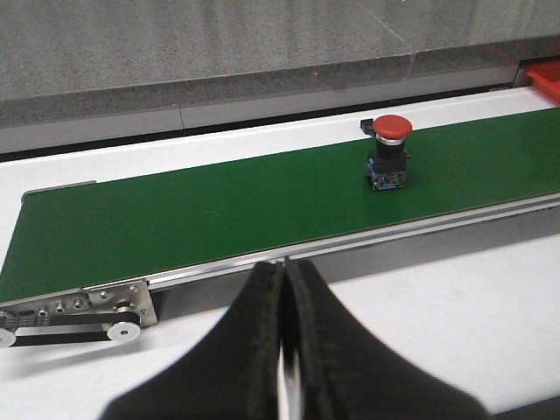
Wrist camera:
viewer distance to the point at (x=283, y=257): 0.409 meters
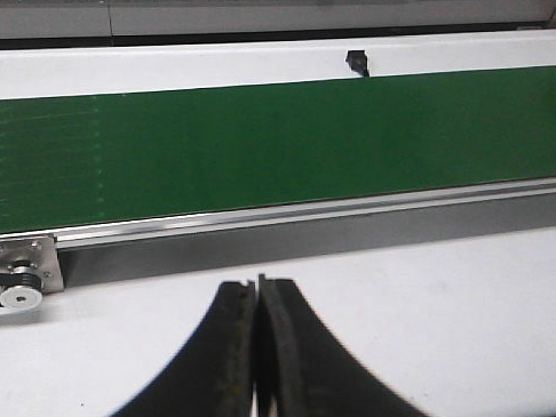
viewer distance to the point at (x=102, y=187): 0.414 meters
